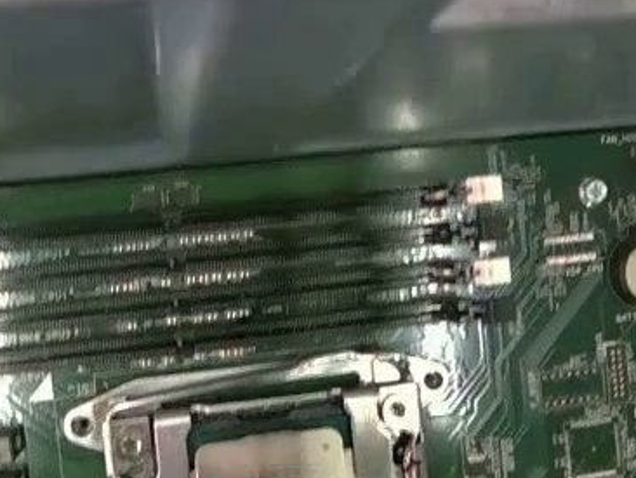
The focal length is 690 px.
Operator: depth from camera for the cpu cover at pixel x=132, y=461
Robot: 16.9 centimeters
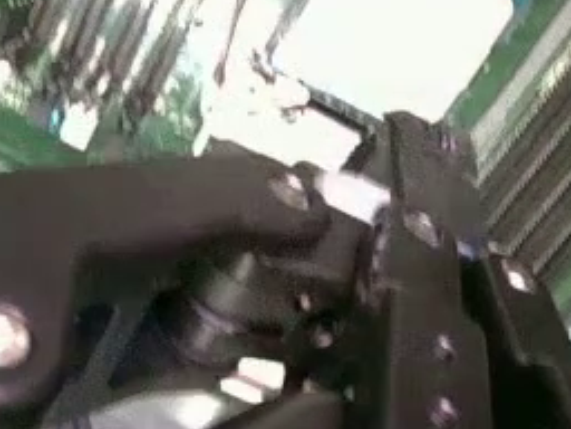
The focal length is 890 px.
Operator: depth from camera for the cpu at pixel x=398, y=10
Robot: 20.9 centimeters
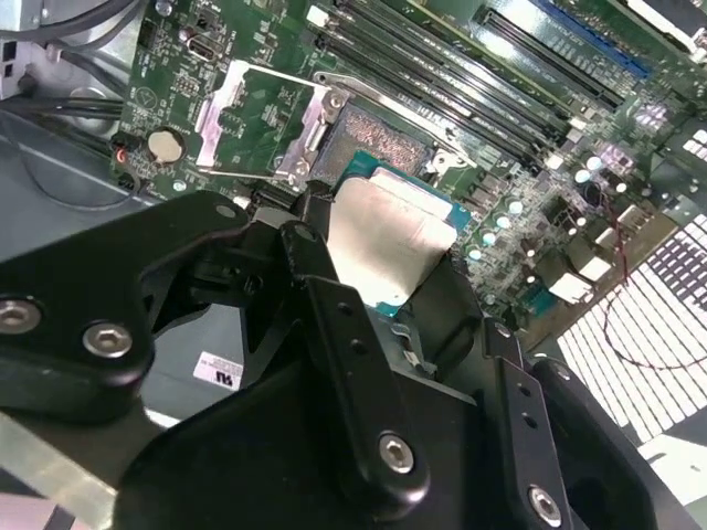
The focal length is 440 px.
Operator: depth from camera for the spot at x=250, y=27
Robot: 22.8 centimeters
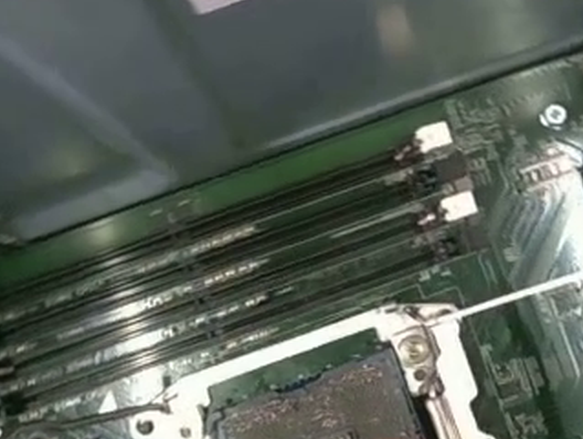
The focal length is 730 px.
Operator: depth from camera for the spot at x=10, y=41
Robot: 10.9 centimeters
